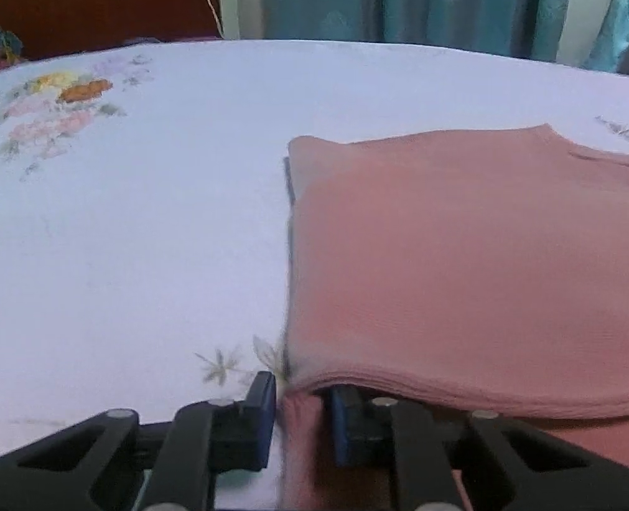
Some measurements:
What's the straight distance from the floral bed sheet at <64, 255> over to the spot at pixel <400, 299>?
A) 0.057 metres
B) 0.156 metres
C) 0.035 metres
D) 0.095 metres
B)
Please tell me the depth of the floral bed sheet at <64, 255> as seen from the camera.
A) 0.291 metres
B) 0.199 metres
C) 0.136 metres
B)
the spot at pixel <603, 382> further from lens than the spot at pixel <538, 187>
A) No
B) Yes
A)
Camera-to-spot at pixel <183, 208> range?
A) 0.129 metres
B) 0.227 metres
C) 0.399 metres
B)
please estimate depth for the spot at pixel <400, 299>
A) 0.165 metres
B) 0.513 metres
C) 0.906 metres
D) 0.291 metres
A)
